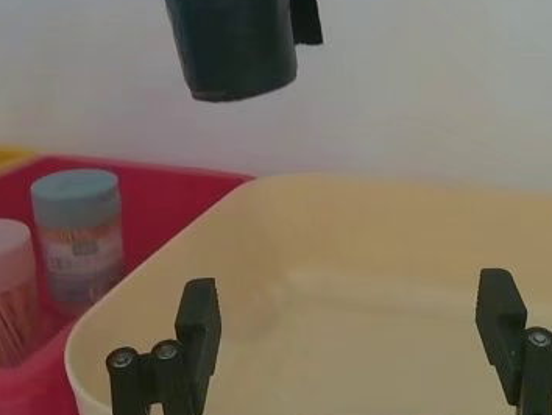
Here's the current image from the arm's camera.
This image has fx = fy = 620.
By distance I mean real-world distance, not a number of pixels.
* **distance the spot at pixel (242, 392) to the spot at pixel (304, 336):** 2 inches
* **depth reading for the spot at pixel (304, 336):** 14 inches
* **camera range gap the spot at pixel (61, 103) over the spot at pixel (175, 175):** 3 inches
